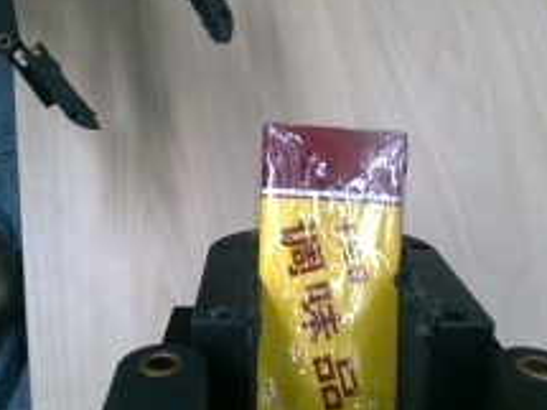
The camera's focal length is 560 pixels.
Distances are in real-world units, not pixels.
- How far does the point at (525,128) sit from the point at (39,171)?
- About 26.9 cm
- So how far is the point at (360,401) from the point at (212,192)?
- About 22.2 cm
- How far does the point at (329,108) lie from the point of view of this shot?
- About 31.6 cm
